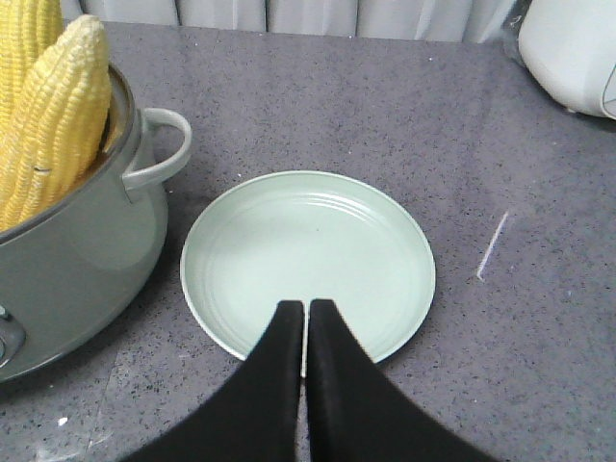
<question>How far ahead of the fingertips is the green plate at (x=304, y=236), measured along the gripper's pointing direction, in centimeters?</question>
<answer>27.6 cm.</answer>
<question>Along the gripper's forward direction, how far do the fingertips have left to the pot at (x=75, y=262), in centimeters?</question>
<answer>The pot at (x=75, y=262) is 14.8 cm ahead.</answer>
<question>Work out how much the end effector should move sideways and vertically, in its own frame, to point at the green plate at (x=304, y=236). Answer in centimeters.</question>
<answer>Move the gripper 0.1 cm to the left and 9.3 cm down.</answer>
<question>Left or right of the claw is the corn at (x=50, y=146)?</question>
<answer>The answer is left.</answer>
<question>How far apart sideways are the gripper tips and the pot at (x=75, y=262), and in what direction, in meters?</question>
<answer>Estimate: 0.132 m to the left.</answer>
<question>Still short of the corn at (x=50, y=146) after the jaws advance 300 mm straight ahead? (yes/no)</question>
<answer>no</answer>
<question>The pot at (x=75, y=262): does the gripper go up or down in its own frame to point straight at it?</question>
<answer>In the tool frame, pointing straight at the pot at (x=75, y=262) requires the gripper to move down.</answer>
